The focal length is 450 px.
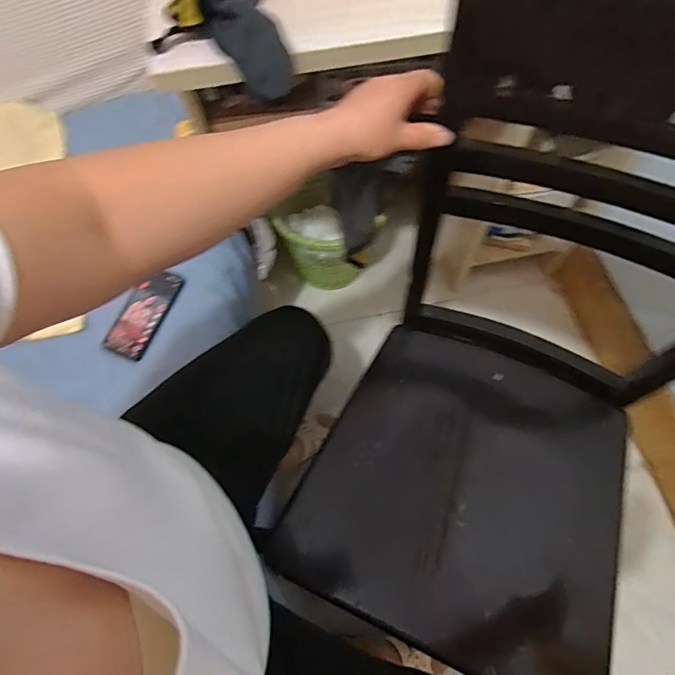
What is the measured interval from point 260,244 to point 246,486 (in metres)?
0.457

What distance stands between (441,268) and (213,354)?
2.291 ft

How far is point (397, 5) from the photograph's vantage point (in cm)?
55.7

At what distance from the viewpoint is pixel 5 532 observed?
0.596ft

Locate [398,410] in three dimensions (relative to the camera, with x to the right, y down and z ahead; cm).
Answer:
(8.8, 10.5, 64.8)

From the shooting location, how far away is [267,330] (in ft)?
2.103

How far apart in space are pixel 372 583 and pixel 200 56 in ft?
2.109

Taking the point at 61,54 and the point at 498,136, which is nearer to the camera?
the point at 498,136

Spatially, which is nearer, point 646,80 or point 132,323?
point 646,80

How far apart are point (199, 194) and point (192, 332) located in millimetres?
401

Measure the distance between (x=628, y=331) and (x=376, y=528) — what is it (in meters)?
0.850

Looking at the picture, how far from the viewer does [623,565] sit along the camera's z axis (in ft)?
3.246

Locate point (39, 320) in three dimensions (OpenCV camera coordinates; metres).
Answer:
(-0.195, -0.011, 0.294)

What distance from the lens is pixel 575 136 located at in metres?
0.420

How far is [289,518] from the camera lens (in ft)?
1.920

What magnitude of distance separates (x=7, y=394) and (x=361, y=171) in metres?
0.394

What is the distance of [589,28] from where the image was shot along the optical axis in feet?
1.198

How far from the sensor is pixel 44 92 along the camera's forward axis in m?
0.789

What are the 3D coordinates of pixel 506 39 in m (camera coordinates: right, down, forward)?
(0.141, -0.247, 0.383)

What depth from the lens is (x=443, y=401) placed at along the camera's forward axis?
66.0cm

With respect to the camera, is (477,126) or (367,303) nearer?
(477,126)

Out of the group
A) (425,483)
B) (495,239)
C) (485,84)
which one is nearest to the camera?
(485,84)

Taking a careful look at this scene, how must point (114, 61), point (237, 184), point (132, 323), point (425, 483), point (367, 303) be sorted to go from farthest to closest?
point (367, 303), point (114, 61), point (132, 323), point (425, 483), point (237, 184)
